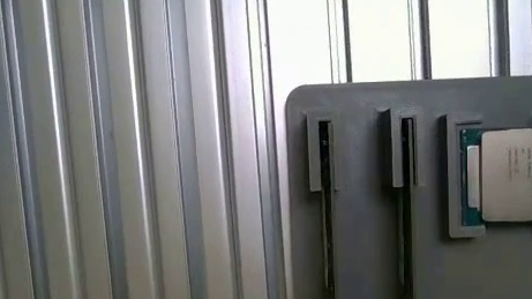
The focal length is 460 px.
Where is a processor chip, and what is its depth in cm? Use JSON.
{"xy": [522, 187], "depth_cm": 20.7}
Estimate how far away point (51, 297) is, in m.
0.232
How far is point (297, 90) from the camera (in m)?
0.219
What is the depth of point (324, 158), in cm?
20.5
